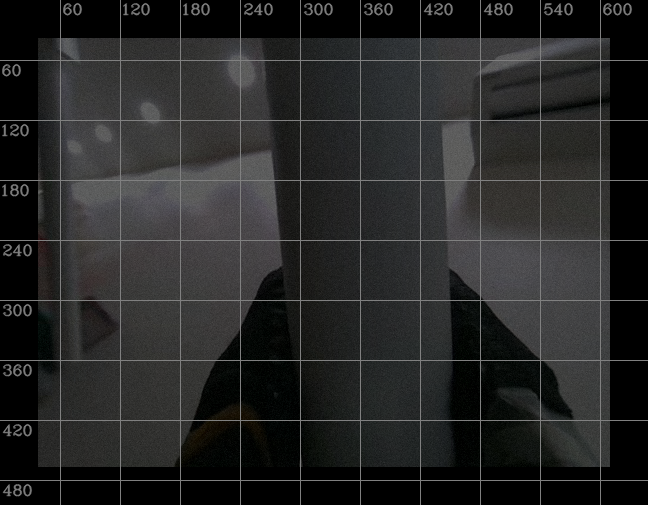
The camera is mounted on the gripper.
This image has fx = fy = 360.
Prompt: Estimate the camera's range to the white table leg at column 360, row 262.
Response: 5.7cm

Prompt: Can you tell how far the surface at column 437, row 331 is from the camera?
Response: 6.1cm

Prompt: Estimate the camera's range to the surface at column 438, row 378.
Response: 6.1cm

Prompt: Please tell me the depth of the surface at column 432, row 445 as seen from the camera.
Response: 6.2cm

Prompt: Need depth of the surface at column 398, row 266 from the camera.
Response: 5.7cm

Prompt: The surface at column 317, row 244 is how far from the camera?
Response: 5.8cm

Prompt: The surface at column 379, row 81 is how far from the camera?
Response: 5.5cm

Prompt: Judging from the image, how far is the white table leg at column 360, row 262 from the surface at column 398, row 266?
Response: 0.6cm

